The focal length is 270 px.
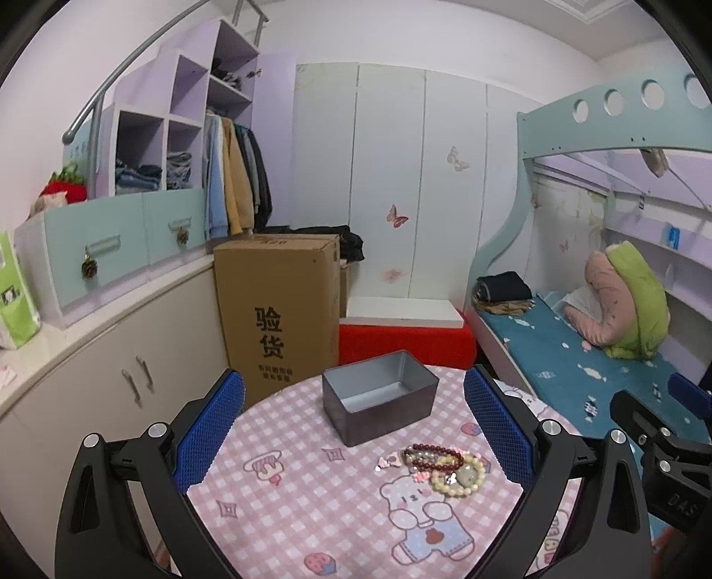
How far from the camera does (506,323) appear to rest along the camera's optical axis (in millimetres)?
1291

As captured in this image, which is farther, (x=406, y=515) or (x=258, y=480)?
(x=258, y=480)

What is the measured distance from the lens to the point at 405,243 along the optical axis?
5.225 feet

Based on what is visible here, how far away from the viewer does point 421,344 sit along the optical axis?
1.405 meters

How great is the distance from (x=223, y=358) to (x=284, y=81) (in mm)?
1532

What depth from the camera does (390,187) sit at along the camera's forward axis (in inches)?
58.30

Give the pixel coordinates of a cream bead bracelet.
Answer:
(459, 479)

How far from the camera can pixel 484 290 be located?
1.404 metres

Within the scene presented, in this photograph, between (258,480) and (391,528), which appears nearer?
(391,528)

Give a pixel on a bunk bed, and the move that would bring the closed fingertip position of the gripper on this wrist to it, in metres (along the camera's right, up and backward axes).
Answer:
[579,365], offset (1.018, -0.274, -0.755)

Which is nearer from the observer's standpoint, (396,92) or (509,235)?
(396,92)

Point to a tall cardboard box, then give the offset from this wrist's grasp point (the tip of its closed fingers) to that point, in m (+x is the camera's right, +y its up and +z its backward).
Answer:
[278, 312], offset (-0.267, -0.023, -0.860)

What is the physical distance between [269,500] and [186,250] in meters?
0.972

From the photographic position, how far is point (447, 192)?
1.466 meters

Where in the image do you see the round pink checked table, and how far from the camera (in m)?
(312,512), 0.230 m

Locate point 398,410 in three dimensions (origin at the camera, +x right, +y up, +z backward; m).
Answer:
(0.061, -0.150, -0.337)

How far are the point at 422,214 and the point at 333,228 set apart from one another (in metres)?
0.554

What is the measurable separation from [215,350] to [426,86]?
1.788 metres

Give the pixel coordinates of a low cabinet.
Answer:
[111, 392]

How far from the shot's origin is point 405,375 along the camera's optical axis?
0.442 m

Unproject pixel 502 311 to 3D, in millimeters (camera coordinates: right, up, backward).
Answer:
(840, -83, -1365)

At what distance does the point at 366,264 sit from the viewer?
5.416 feet

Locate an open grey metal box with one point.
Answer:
(378, 403)
